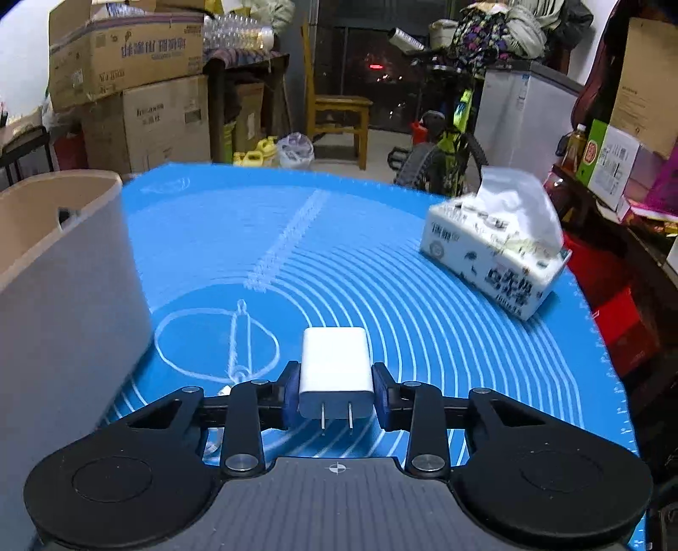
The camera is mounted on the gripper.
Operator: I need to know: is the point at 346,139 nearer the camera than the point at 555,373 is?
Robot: No.
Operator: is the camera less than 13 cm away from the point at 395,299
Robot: No.
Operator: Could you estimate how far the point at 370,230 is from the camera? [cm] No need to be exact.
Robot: 34 cm.
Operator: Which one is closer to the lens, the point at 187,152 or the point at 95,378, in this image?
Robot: The point at 95,378.
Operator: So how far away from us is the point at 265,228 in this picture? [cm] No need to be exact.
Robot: 33 cm.
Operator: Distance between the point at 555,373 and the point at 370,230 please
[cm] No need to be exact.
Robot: 24 cm.
